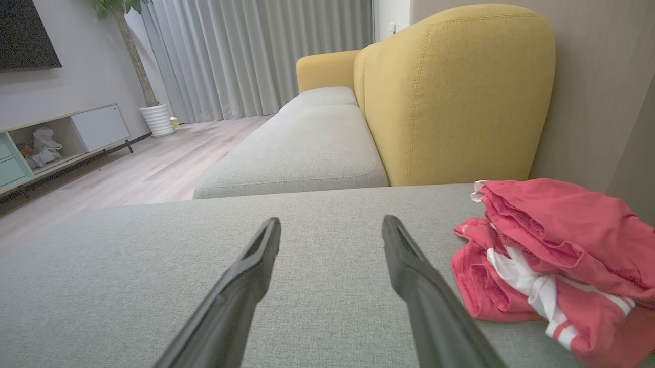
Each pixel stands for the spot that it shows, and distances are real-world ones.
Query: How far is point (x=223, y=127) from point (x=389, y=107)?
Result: 3094 mm
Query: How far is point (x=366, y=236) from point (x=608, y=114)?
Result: 477 mm
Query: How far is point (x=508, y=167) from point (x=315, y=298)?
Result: 547 mm
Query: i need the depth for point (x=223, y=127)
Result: 3268 mm
